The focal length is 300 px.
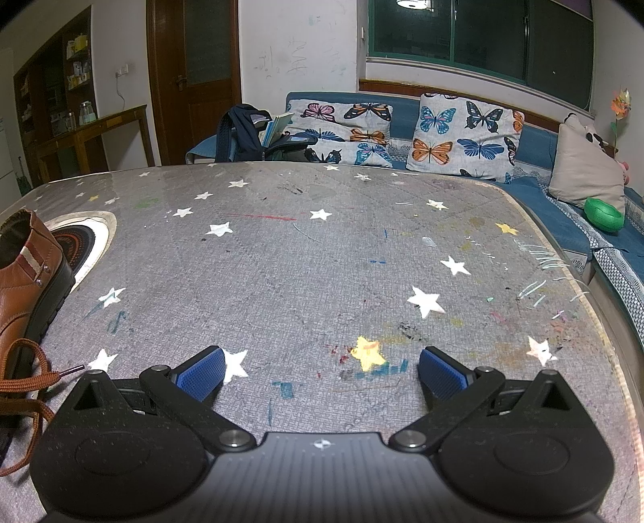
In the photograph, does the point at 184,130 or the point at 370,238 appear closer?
the point at 370,238

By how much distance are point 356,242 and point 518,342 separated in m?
0.149

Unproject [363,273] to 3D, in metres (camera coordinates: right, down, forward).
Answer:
(0.030, -0.003, 0.213)

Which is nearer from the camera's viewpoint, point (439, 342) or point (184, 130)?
point (439, 342)

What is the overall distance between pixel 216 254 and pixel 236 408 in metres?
0.140

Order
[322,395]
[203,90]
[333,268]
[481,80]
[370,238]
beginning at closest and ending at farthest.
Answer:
1. [322,395]
2. [333,268]
3. [370,238]
4. [481,80]
5. [203,90]

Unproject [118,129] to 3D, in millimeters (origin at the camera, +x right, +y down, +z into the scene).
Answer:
(-1809, -1326, 1970)

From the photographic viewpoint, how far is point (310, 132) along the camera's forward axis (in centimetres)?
144.0

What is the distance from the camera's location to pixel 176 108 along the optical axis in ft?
6.544

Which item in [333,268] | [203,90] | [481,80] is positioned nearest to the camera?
[333,268]

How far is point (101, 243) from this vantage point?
26.5cm

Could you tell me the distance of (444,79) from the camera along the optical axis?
176.3 centimetres

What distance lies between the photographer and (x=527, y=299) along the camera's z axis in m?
0.188

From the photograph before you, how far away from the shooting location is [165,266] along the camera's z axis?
0.728 feet

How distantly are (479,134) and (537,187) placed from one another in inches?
19.11

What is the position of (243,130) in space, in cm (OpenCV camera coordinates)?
(-31.0, -58.7, 105.6)

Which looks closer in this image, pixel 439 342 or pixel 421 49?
pixel 439 342

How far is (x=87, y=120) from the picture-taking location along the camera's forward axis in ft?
5.609

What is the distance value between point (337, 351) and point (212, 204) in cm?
23.9

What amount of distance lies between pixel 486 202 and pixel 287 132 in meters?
1.236

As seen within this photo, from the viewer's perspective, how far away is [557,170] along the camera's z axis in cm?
121.5

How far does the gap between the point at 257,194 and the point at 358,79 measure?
1.702m

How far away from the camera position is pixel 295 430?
0.401 feet
